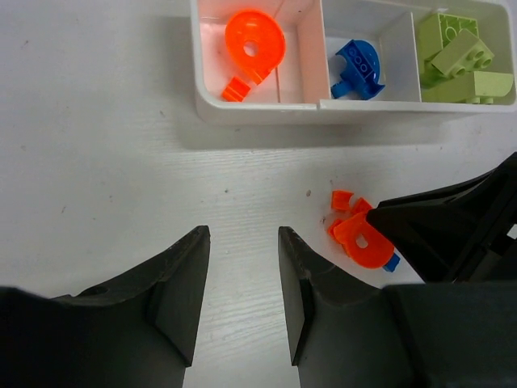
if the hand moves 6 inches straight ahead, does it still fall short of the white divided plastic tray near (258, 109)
no

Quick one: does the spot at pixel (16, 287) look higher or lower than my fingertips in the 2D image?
lower

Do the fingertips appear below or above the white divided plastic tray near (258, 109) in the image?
below

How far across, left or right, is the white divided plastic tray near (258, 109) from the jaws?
right: 0.2 inches

